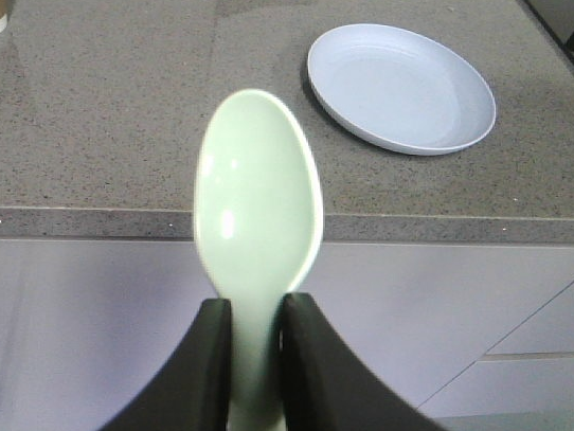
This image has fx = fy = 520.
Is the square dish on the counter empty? It's empty, but round, not square.
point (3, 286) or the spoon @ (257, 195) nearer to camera the spoon @ (257, 195)
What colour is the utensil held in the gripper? The utensil is pale green.
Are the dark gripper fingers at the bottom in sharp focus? No, the dark gripper fingers look blurry.
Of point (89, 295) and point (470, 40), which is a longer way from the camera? point (470, 40)
